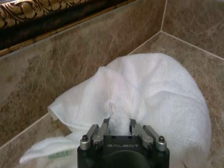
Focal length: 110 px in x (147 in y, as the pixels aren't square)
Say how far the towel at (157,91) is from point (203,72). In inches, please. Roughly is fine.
About 8 in, straight-line.
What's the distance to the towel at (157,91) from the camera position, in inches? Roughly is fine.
Somewhere near 8 in.
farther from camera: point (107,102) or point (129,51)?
Point (129,51) is the farther one.
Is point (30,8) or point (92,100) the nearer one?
Point (30,8) is closer.
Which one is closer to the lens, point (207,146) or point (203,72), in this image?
Should be point (207,146).
